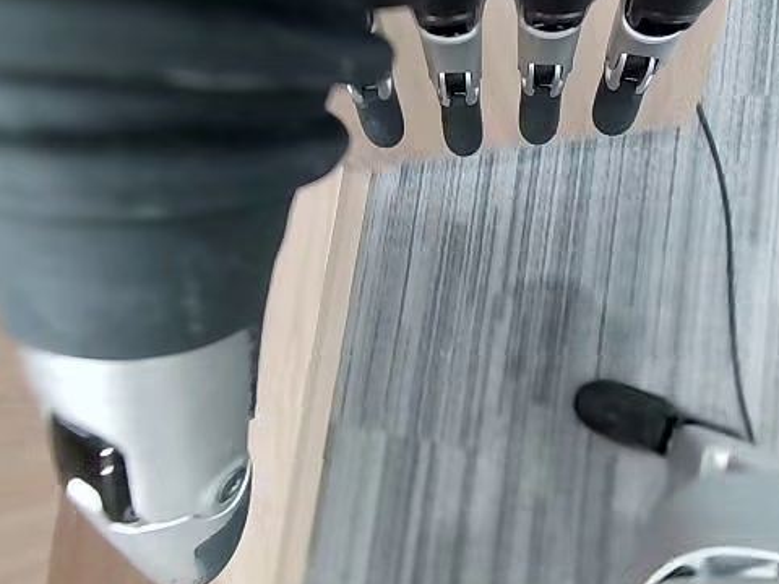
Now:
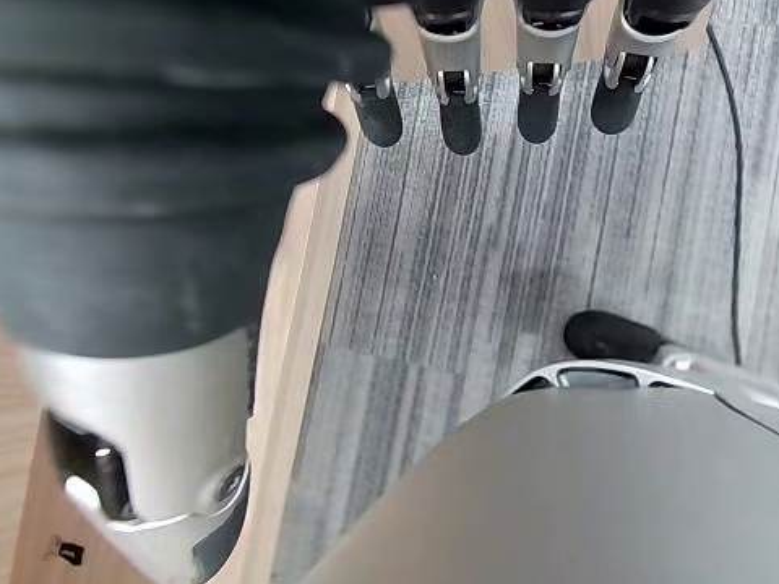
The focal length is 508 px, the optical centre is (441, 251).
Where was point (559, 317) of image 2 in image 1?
[568, 387]
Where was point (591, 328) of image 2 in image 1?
[601, 398]
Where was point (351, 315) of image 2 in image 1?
[361, 392]
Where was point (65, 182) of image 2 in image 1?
on the gripper
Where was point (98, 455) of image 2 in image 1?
on the gripper
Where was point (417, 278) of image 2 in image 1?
[425, 352]
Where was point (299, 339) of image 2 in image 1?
[310, 420]
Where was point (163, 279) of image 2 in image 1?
on the gripper
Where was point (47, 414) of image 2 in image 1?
on the gripper
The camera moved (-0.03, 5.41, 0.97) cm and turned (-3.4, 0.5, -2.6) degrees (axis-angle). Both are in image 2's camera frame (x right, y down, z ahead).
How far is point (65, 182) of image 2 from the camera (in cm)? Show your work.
In image 1: it moves with the camera, so can't triangulate
Depth by eye ≈ 5.1 cm
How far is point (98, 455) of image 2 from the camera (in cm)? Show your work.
In image 1: it moves with the camera, so can't triangulate
Depth by eye ≈ 7.1 cm
